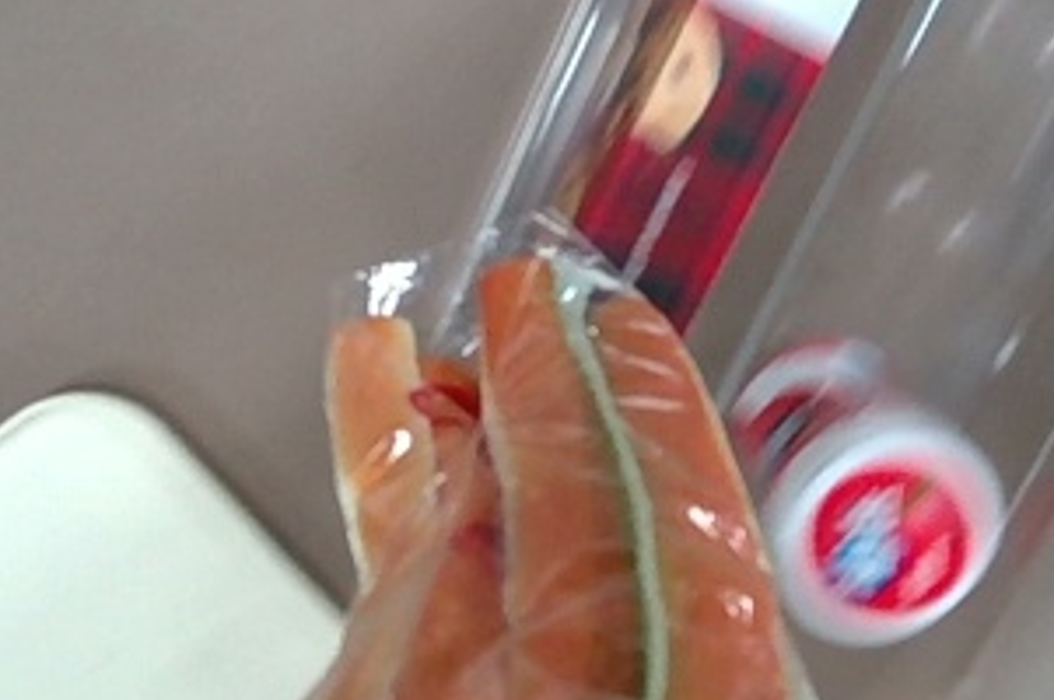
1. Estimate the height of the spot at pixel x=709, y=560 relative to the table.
It's 36.1 centimetres up.
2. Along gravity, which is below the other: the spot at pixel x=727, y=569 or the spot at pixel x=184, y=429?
It's the spot at pixel x=184, y=429.
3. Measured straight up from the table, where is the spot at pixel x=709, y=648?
It's 37.1 centimetres up.
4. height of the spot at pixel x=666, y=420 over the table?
It's 34.3 centimetres up.
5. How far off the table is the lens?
The camera is at 46.3 centimetres.
